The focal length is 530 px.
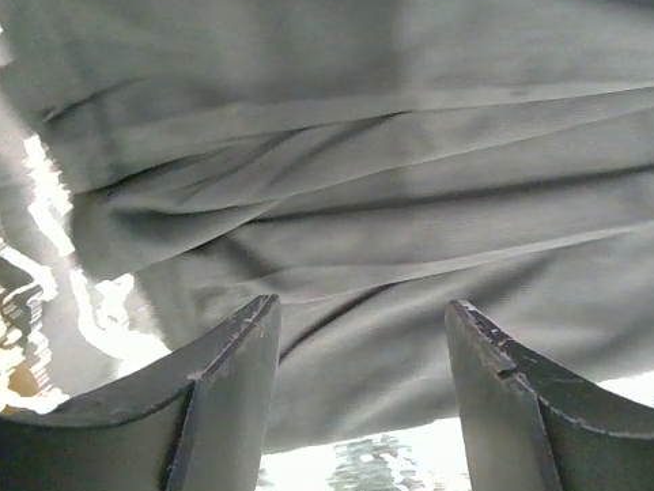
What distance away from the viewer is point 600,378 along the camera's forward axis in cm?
24.6

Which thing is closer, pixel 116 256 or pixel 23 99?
pixel 23 99

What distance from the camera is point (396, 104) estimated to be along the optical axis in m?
0.175

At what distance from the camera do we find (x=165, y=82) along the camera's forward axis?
17.1 centimetres

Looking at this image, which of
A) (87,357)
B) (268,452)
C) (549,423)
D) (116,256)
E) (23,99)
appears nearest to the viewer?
(549,423)

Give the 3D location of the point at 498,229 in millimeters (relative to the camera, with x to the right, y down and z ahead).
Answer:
(67, -6, 202)

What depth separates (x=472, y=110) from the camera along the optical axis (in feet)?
0.580

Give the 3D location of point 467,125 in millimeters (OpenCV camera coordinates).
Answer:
(48, -41, 179)

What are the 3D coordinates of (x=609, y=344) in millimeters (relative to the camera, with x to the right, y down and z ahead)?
(131, 46, 235)

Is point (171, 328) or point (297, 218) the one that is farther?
point (171, 328)

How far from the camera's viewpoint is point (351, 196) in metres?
0.193

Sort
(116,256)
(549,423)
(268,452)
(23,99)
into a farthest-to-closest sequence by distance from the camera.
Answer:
(268,452)
(116,256)
(23,99)
(549,423)

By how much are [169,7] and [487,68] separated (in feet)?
0.328

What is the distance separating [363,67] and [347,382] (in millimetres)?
141

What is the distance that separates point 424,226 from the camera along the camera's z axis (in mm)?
200

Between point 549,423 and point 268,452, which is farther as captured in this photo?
point 268,452

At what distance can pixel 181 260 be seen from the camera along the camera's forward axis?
0.675 ft

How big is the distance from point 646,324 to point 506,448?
0.596ft

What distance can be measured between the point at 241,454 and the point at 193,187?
0.106m

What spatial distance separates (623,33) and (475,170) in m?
0.065

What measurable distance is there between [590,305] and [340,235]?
0.116m

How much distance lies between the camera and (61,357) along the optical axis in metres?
0.229

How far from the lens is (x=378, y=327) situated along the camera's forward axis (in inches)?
8.89
